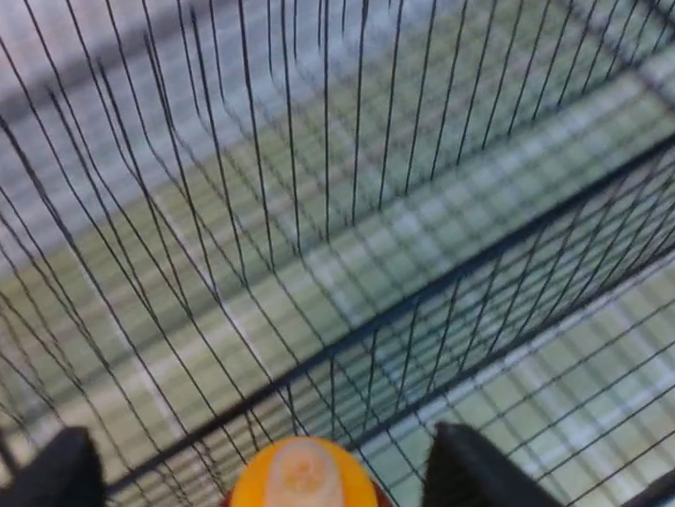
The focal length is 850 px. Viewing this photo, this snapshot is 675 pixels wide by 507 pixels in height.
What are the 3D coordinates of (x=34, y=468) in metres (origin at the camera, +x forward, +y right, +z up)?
(0.095, -0.035, -0.025)

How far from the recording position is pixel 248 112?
41.4 cm

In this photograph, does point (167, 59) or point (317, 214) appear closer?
point (167, 59)

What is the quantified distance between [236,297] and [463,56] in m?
0.18

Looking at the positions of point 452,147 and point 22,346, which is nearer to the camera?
point 22,346

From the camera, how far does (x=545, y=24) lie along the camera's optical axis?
48.0 centimetres

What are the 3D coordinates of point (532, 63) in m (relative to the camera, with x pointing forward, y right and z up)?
(0.467, 0.102, 0.100)

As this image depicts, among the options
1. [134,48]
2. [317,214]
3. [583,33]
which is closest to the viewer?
[134,48]

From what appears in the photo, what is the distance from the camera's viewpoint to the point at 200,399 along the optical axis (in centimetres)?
38.3

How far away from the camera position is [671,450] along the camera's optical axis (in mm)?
378

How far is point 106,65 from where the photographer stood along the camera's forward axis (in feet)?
1.08

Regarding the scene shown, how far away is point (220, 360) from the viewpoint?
39.1cm

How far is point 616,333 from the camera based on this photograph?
0.40m

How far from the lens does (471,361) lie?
39.3cm

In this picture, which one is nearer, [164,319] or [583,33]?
[164,319]

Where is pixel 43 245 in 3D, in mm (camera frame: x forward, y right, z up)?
(394, -140, 4)

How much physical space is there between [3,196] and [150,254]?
0.08 metres

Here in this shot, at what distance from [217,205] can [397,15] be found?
0.13 metres

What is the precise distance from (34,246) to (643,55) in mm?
332

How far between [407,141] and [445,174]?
1.07 inches

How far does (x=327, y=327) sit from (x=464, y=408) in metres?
0.07

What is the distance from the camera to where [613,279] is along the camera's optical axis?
412 mm

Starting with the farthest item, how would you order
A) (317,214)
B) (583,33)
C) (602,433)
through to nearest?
1. (583,33)
2. (317,214)
3. (602,433)
